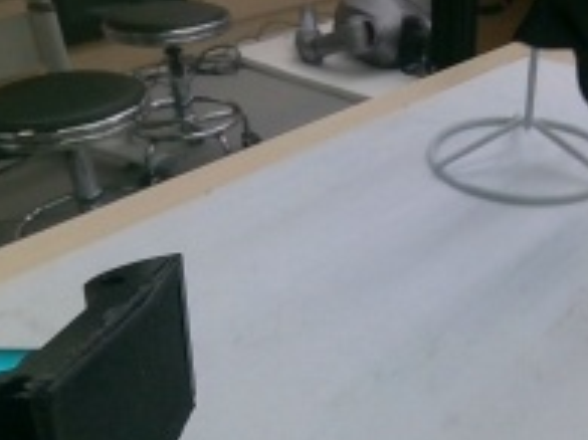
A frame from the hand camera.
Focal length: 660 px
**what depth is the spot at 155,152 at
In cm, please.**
186.2 cm.

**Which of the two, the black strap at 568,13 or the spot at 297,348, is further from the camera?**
The black strap at 568,13.

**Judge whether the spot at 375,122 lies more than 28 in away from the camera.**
Nope.

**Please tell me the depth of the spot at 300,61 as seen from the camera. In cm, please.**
265.3 cm.

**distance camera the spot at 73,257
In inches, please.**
15.4 in.

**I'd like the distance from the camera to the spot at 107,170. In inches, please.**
75.8 in.

